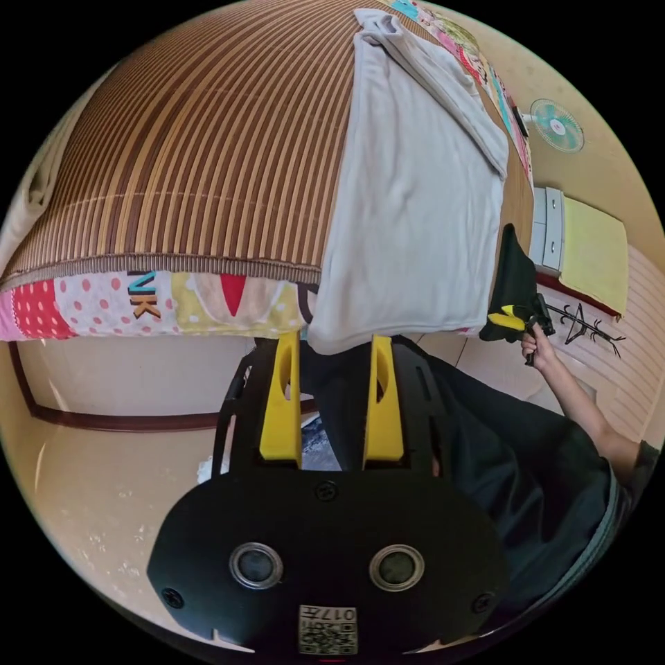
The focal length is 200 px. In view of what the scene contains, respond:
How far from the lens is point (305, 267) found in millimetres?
193

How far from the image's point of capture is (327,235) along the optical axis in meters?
0.193

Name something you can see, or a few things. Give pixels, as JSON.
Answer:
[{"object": "striped bamboo mat", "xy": [208, 138]}, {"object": "white long sleeve shirt", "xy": [409, 208]}, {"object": "fan", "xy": [557, 125]}, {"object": "patterned sheet", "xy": [138, 300]}]

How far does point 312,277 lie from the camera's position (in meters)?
0.203
